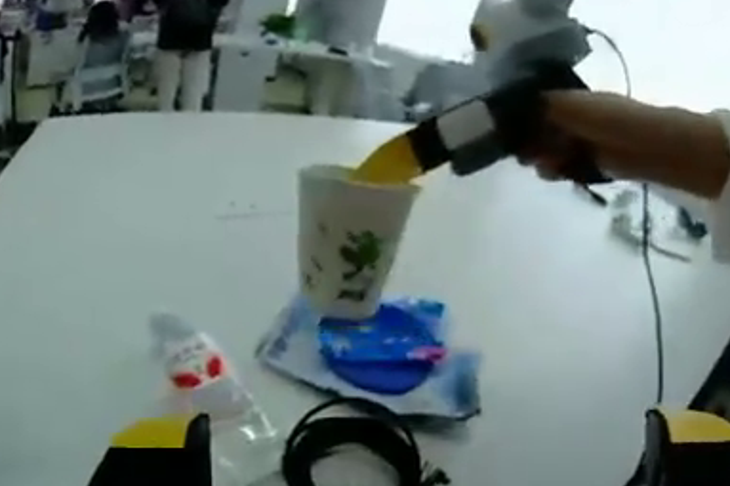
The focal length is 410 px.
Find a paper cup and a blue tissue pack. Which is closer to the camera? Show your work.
Paper cup: at (351, 223), depth: about 21.7 cm
Blue tissue pack: at (389, 359), depth: about 38.5 cm
Depths: 21.7 < 38.5
Closer: paper cup
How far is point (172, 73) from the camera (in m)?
2.20
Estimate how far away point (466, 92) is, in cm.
263.1
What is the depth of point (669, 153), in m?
0.23
